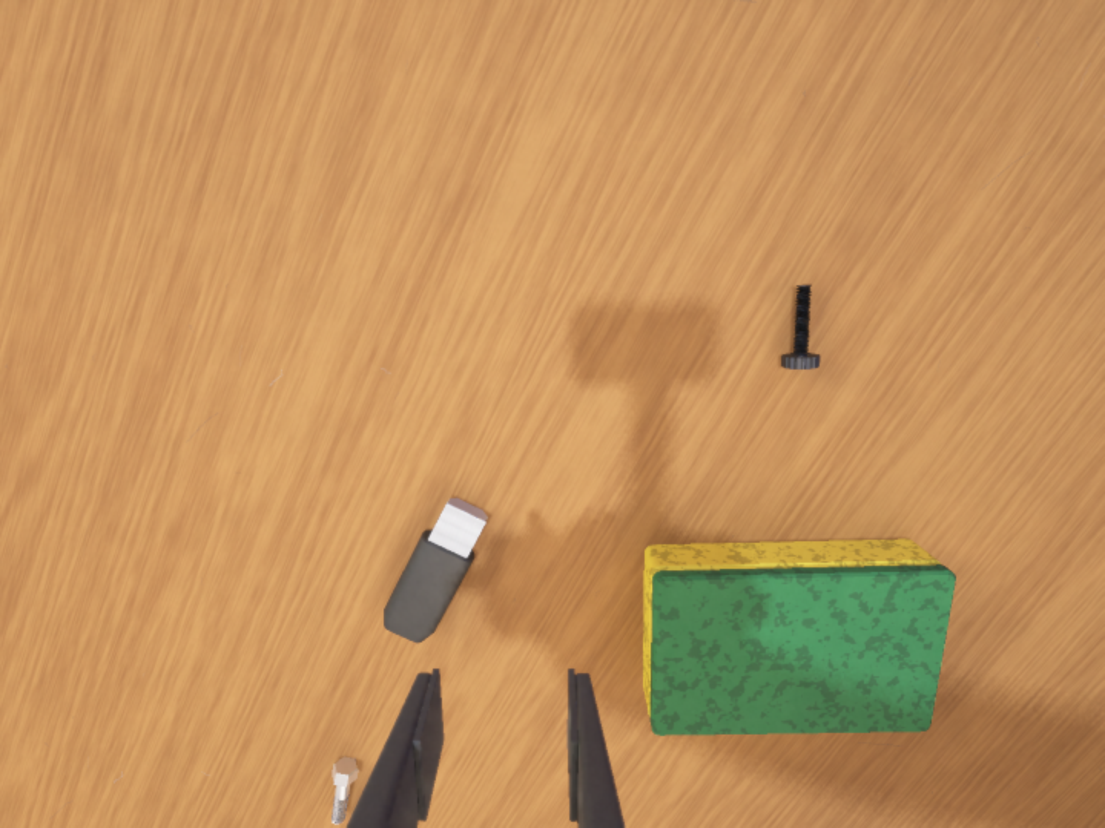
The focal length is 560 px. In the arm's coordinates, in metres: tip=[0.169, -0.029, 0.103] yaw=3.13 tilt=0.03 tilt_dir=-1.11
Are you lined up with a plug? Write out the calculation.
Plug: at (435, 572)
Spot straight below the gripper: (533, 481)
Gap right in the picture: about -0.036 m
Gap up in the picture: about -0.032 m
Picture right, in the arm's axes = (cos(yaw), sin(yaw)) = (cos(3.13), sin(3.13)) = (-1.000, 0.012)
Picture up, in the arm's axes = (-sin(yaw), cos(yaw)) = (-0.012, -1.000)
Move = gap right * picture right + gap up * picture up = -0.036 * (-1.000, 0.012) + (-0.032) * (-0.012, -1.000) = (0.036, 0.032) m
Target = tip + move = (0.169, -0.029) + (0.036, 0.032) = (0.205, 0.003) m
Distance to move = sqrt(0.036^2 + 0.032^2) = 0.048 m
Lined up (within 0.02 m)? 0.048 >= 0.02, so no
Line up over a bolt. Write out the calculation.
Bolt: at (801, 335)
Spot straight below the gripper: (533, 481)
Gap right in the picture: about 0.090 m
Gap up in the picture: about 0.055 m
Picture right, in the arm's axes = (cos(yaw), sin(yaw)) = (cos(3.13), sin(3.13)) = (-1.000, 0.012)
Picture up, in the arm's axes = (-sin(yaw), cos(yaw)) = (-0.012, -1.000)
Move = gap right * picture right + gap up * picture up = 0.090 * (-1.000, 0.012) + 0.055 * (-0.012, -1.000) = (-0.091, -0.054) m
Target = tip + move = (0.169, -0.029) + (-0.091, -0.054) = (0.078, -0.083) m
Distance to move = sqrt((-0.091)^2 + (-0.054)^2) = 0.106 m
Lined up to begin with (within 0.02 m)? 0.106 >= 0.02, so no
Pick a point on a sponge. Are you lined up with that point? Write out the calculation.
Sponge: at (794, 637)
Spot straight below the gripper: (533, 481)
Gap right in the picture: about 0.093 m
Gap up in the picture: about -0.048 m
Picture right, in the arm's axes = (cos(yaw), sin(yaw)) = (cos(3.13), sin(3.13)) = (-1.000, 0.012)
Picture up, in the arm's axes = (-sin(yaw), cos(yaw)) = (-0.012, -1.000)
Move = gap right * picture right + gap up * picture up = 0.093 * (-1.000, 0.012) + (-0.048) * (-0.012, -1.000) = (-0.092, 0.049) m
Target = tip + move = (0.169, -0.029) + (-0.092, 0.049) = (0.077, 0.020) m
Distance to move = sqrt((-0.092)^2 + 0.049^2) = 0.104 m
Lined up (within 0.02 m)? 0.104 >= 0.02, so no
